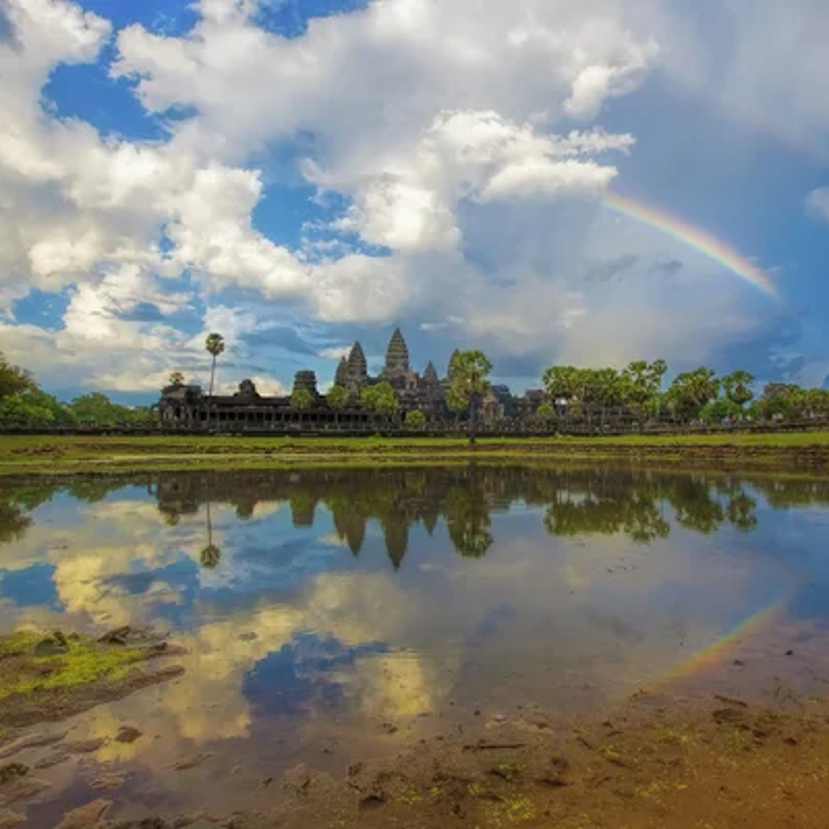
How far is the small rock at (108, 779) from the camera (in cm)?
555.5
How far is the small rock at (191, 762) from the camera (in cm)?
589.5
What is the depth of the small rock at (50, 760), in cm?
594.1
